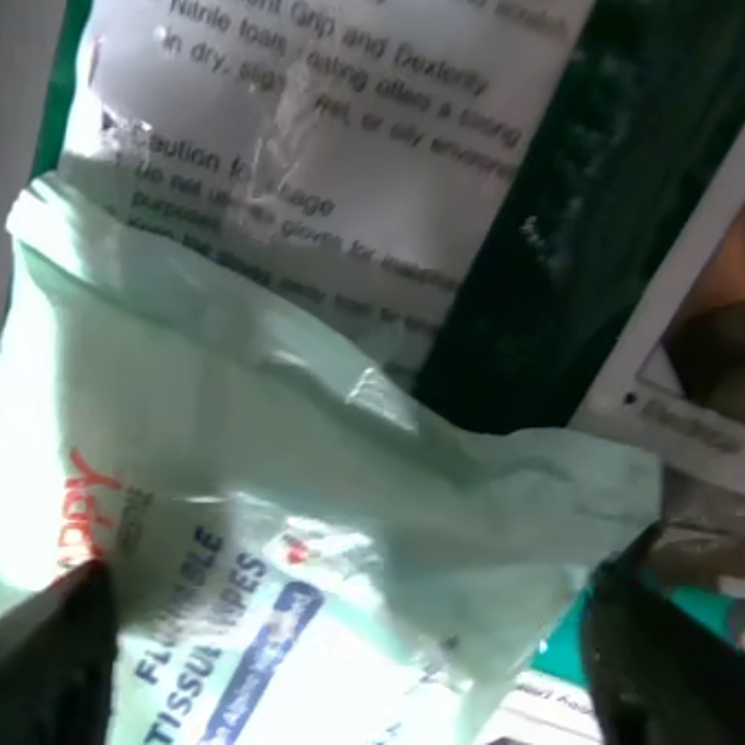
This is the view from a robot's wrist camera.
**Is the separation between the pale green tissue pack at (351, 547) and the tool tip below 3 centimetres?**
Yes.

